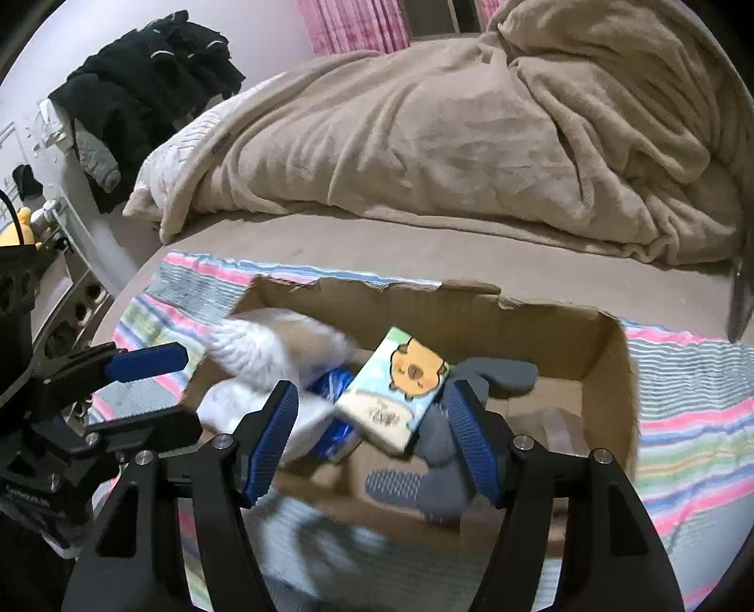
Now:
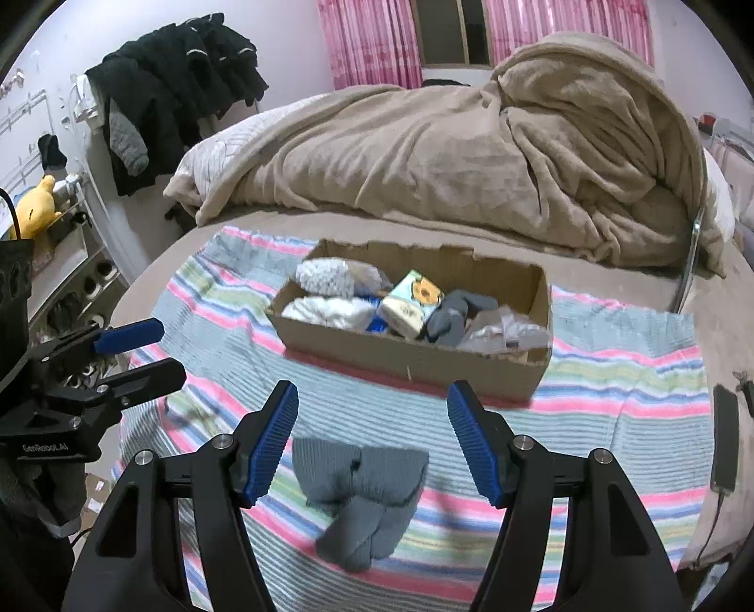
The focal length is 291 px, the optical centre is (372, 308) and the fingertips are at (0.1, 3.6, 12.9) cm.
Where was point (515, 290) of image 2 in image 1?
[568, 350]
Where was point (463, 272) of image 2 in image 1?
[483, 327]
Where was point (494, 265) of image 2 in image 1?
[537, 317]
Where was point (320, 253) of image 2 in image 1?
[255, 300]
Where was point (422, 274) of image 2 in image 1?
[409, 332]
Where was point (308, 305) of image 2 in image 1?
[231, 398]
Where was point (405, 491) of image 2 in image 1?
out of view
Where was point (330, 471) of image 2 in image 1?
out of view
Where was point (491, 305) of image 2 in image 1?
[527, 381]
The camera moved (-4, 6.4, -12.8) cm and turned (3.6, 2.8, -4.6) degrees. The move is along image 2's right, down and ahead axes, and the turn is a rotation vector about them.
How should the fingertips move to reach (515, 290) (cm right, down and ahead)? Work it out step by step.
Same point in image 1: (568, 350)
Lens distortion: too large to triangulate
Depth by eye ≈ 27.8 cm
Right of the camera ≈ 15.0 cm
Down from the camera ≈ -1.9 cm
From the fingertips = (right, down, depth) - fingertips = (15.0, -1.9, 27.8) - (0.1, 3.6, 12.9) = (14.9, -5.5, 14.9) cm
Between the fingers? no
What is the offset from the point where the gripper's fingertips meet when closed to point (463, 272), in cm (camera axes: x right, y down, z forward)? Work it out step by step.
Same point in image 1: (483, 327)
Lens distortion: small
Without the rotation = (483, 327) rotated by (-3.6, -2.8, 4.6) degrees = (465, 353)
Disparity in y = 353 - 272 = 81 px
Pixels from centre = 353 - 308 = 45 px
Depth = (focal length × move down - pixels from centre × move ahead) / disparity = (291 × 6.4 - 45 × (-12.8)) / 81 = (1862.4 - (-576)) / 81 = 2438.4 / 81 = 30.1 cm
Right of the camera ≈ 9.8 cm
Down from the camera ≈ -3.9 cm
From the fingertips = (right, down, depth) - fingertips = (9.8, -3.9, 30.1) - (0.1, 3.6, 12.9) = (9.7, -7.5, 17.2) cm
Between the fingers? no
